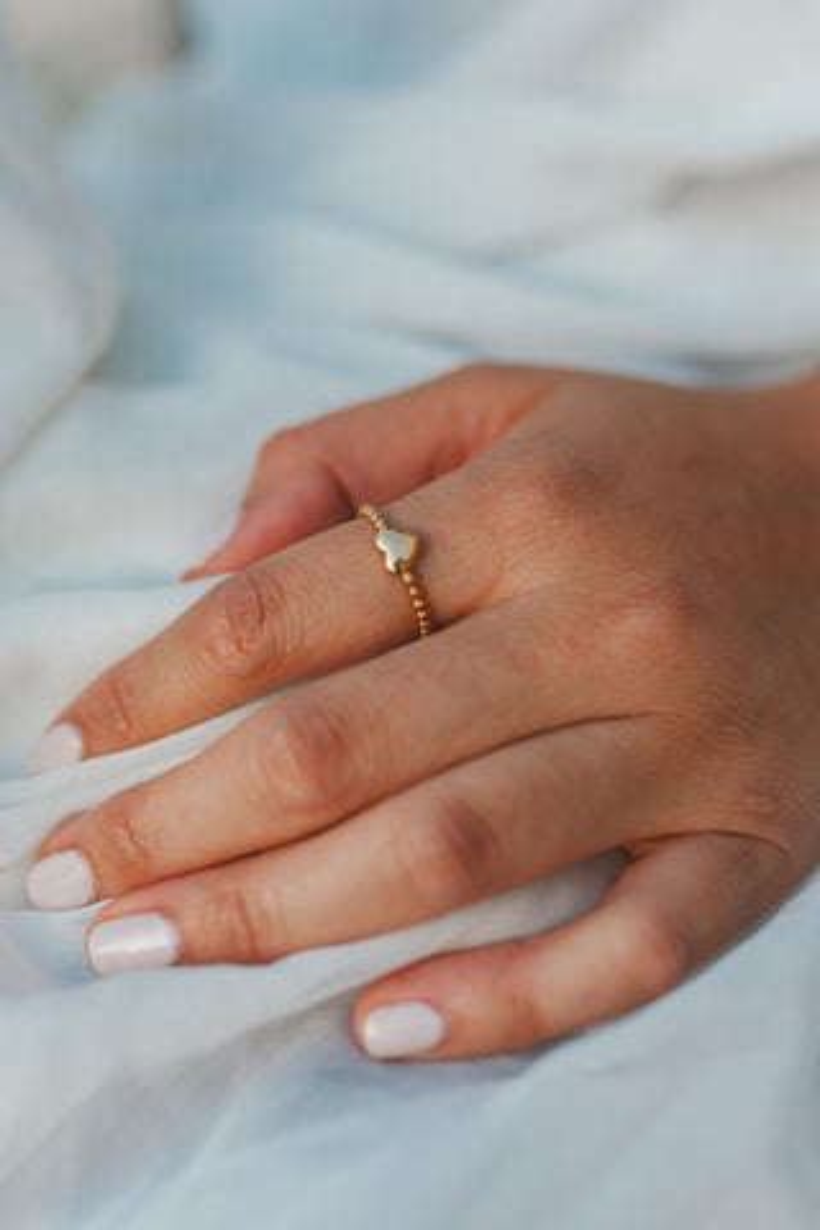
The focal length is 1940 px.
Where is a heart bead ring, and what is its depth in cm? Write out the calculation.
Position in the image: (401, 562)
Endpoints: (372, 506), (431, 631)
Apparent size = sqrt((431 - 372)^2 + (631 - 506)^2) = 138 px
Physical size: about 1.8 cm
Depth = focal length * physical size / apparent size = 1940 * 1.8 / 138 = 25.3 cm
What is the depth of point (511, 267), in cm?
34.5
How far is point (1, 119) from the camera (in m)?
0.29
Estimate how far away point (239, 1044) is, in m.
0.23
